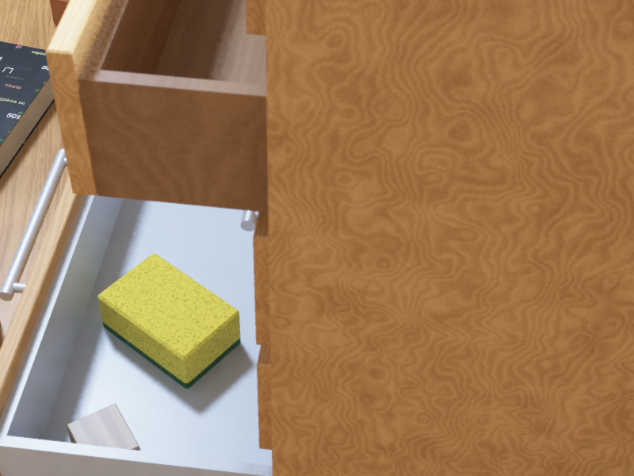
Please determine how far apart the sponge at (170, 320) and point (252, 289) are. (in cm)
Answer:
9.7 cm
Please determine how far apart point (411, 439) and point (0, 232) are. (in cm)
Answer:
50.5 cm
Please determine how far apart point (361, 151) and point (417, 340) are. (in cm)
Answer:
13.0 cm
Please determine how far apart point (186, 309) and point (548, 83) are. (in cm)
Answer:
47.4 cm
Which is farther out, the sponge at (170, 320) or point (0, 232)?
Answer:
Point (0, 232)
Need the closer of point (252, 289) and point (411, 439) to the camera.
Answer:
Point (411, 439)
